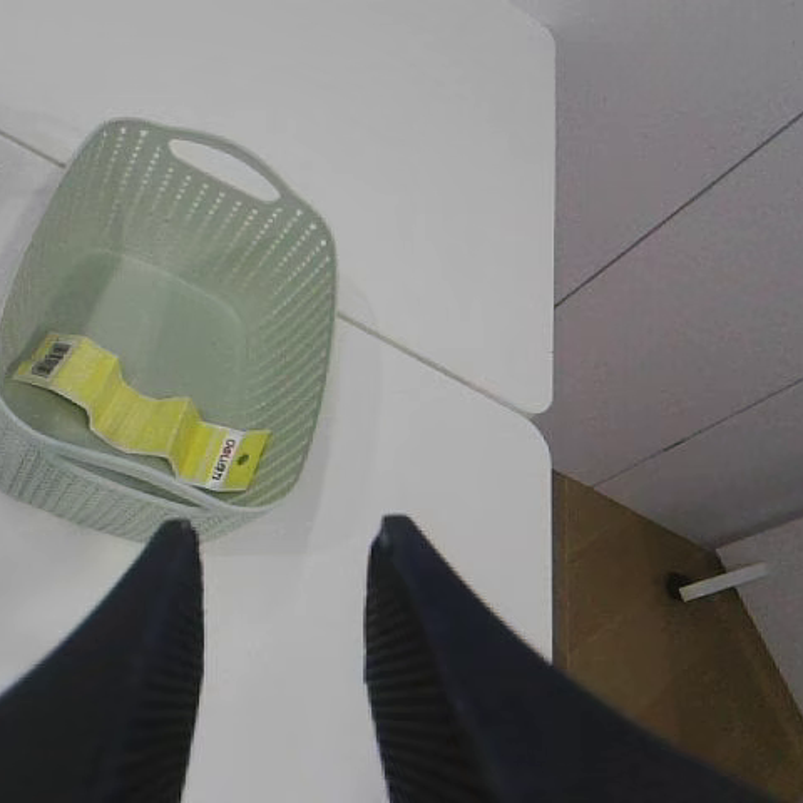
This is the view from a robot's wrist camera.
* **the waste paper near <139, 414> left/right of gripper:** Left
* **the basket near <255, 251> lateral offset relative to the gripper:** 0.9 centimeters left
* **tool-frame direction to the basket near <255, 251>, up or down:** Down
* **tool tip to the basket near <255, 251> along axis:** 38.4 centimeters
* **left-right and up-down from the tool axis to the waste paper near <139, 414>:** 7.3 centimeters left and 13.5 centimeters down
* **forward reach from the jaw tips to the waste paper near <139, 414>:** 30.1 centimeters
